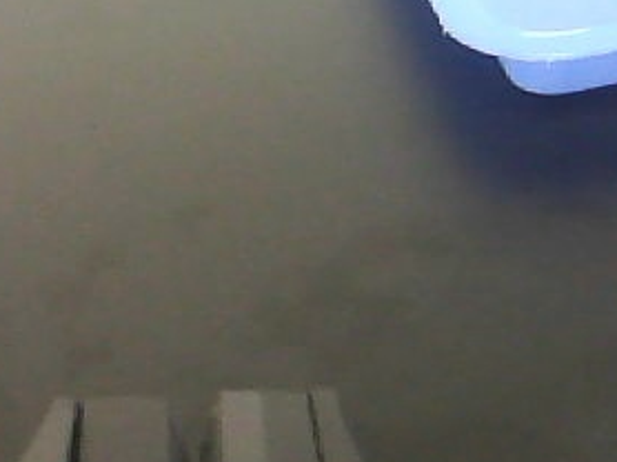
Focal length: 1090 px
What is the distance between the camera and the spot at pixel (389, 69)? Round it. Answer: 16 in
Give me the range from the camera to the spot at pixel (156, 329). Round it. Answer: 12 in
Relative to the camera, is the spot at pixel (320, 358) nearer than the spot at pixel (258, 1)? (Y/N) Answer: Y
